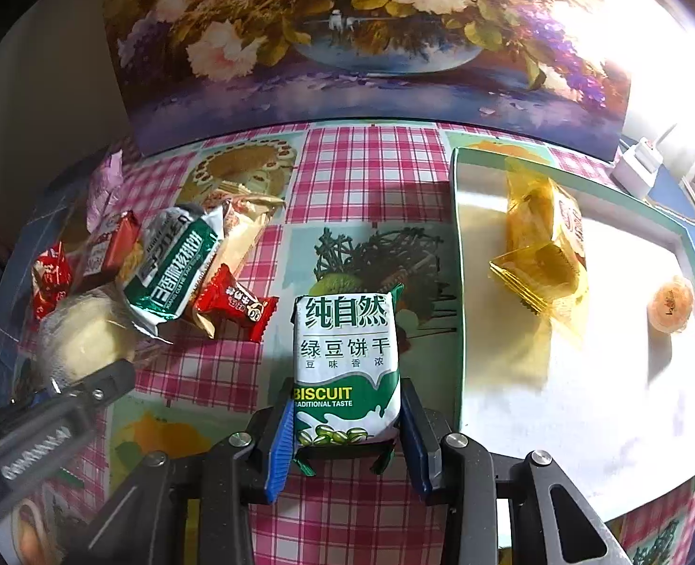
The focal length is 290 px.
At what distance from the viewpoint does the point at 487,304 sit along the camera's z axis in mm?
153

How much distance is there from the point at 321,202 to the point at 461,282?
0.386 ft

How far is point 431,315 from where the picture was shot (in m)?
0.156

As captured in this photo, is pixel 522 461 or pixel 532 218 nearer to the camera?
pixel 522 461

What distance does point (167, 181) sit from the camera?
247 millimetres

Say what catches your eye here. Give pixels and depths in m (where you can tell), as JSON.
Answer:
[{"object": "yellow packet", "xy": [543, 254], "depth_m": 0.120}, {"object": "green-and-silver pack", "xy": [174, 273], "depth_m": 0.125}, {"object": "green-and-white biscuit pack", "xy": [347, 363], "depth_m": 0.104}, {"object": "white tray", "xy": [576, 401], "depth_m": 0.118}, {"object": "small red candy", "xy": [235, 306], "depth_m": 0.148}, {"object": "flower painting", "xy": [363, 46]}]

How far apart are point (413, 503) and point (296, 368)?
0.091 m

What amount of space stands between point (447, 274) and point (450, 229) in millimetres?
35

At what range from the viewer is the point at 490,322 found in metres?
0.148

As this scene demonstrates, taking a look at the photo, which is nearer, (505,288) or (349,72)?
(505,288)

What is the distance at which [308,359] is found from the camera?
0.346 feet

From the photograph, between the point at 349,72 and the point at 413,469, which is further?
the point at 349,72

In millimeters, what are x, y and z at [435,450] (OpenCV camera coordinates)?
(25, 47, 69)

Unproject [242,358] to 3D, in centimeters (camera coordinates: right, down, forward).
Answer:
(-5.9, 4.2, 15.4)

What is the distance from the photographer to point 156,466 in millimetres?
56

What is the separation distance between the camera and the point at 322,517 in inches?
4.29

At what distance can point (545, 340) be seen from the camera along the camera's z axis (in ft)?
0.454

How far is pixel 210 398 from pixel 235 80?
0.940ft
